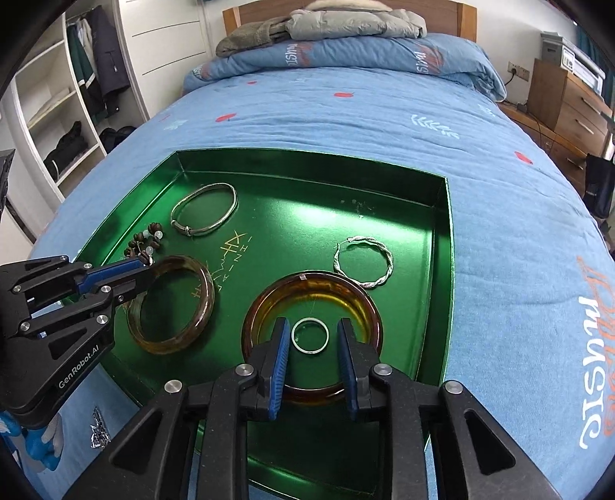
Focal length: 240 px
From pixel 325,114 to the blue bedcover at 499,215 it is twelve inches.
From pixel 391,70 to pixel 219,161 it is thirty-five inches.
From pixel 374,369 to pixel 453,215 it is seven inches.
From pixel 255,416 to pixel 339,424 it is two inches.
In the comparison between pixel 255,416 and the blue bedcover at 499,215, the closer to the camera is pixel 255,416.
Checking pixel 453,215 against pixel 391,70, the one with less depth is pixel 453,215.
